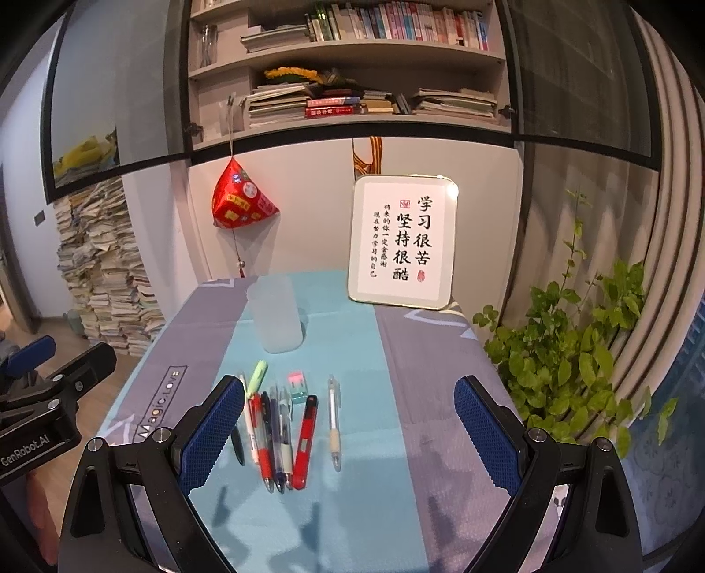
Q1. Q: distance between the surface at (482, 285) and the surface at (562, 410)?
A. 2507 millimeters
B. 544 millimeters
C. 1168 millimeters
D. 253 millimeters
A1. B. 544 millimeters

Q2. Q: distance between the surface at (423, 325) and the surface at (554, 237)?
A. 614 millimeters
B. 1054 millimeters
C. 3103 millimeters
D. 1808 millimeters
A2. A. 614 millimeters

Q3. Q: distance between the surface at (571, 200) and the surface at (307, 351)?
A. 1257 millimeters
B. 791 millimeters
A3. B. 791 millimeters

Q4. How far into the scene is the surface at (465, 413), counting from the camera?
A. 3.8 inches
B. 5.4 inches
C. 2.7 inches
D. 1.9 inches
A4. A. 3.8 inches

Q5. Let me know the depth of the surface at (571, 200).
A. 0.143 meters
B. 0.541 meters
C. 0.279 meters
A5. B. 0.541 meters

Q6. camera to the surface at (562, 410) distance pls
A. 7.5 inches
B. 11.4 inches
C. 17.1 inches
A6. C. 17.1 inches

